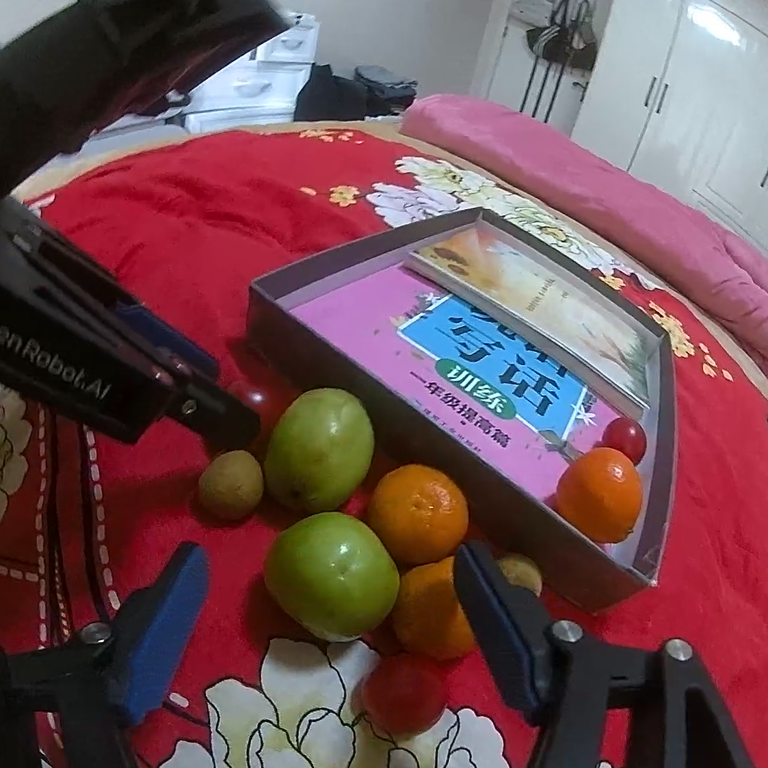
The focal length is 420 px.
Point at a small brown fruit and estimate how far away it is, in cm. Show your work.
Location: (232, 484)
Endpoints: (210, 515), (254, 458)
Size in the image = √((254 − 210)² + (515 − 458)²) = 72 px
Actual size ≈ 2.8 cm
Distance from the camera = focal length × actual size / size in the image = 420 × 2.8 / 72 = 16.3 cm
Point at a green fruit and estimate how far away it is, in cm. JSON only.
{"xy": [330, 576], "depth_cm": 11.1}
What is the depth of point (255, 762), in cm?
10.2
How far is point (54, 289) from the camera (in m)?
0.075
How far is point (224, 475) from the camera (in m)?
0.150
